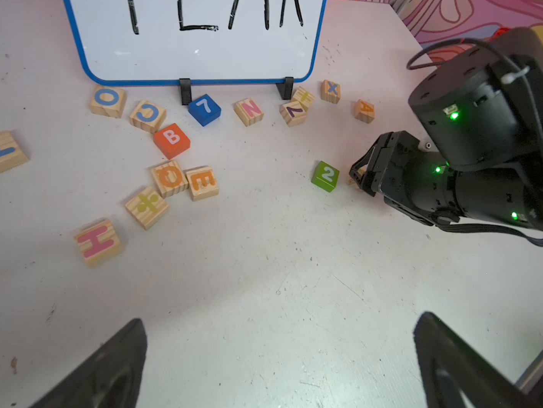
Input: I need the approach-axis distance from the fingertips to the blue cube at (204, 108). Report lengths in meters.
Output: The blue cube at (204, 108) is 0.272 m ahead.
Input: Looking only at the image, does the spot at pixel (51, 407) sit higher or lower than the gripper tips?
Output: In the image, the spot at pixel (51, 407) appears lower than the gripper tips.
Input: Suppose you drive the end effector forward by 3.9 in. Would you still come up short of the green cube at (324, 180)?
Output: yep
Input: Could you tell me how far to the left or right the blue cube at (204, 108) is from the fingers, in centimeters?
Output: That's 8.3 cm left.
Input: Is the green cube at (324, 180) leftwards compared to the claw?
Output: nope
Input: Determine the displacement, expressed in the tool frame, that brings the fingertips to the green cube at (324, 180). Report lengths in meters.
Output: Move the gripper 0.072 m right, 0.056 m down and 0.245 m forward.
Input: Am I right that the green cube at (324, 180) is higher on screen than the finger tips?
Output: Yep.
